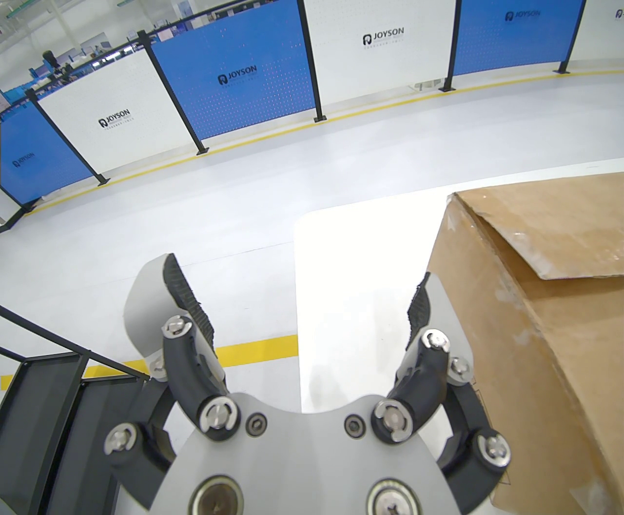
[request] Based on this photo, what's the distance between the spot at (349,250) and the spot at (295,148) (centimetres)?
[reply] approximately 210 cm
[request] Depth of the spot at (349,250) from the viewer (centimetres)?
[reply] approximately 39 cm
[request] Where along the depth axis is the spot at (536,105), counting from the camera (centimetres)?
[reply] approximately 190 cm
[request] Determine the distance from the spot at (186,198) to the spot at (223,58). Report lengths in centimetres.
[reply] approximately 138 cm
